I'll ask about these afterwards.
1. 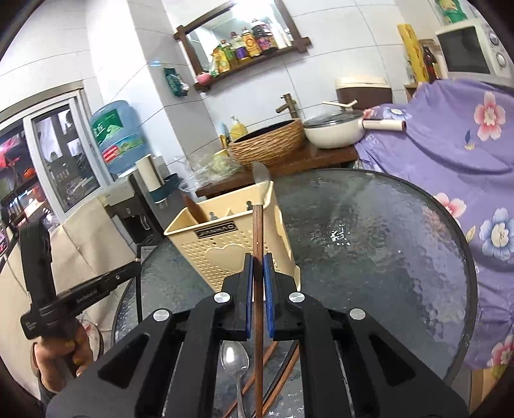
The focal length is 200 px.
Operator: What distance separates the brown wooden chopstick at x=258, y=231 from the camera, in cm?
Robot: 12.2cm
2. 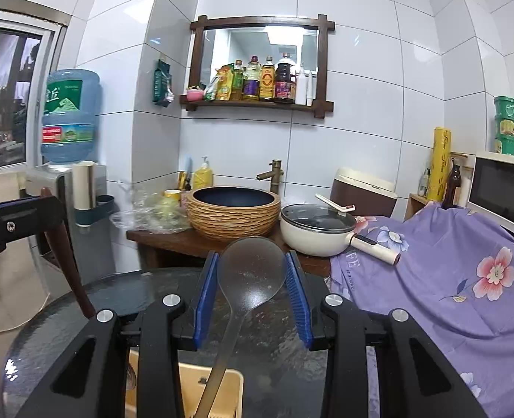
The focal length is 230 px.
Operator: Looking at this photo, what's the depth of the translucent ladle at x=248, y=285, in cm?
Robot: 11.4cm
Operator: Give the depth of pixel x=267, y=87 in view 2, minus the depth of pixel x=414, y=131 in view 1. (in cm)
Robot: 45.7cm
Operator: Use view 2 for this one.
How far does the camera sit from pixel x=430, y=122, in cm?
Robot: 91.1cm
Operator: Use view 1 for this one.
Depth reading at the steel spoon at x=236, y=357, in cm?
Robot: 18.7cm
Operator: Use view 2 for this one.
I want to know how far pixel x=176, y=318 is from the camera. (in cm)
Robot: 7.3cm
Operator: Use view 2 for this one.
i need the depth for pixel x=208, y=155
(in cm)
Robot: 116.0cm
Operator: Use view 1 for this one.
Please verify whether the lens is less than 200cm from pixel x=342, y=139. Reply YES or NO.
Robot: YES
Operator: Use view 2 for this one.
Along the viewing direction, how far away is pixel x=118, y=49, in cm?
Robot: 67.7cm
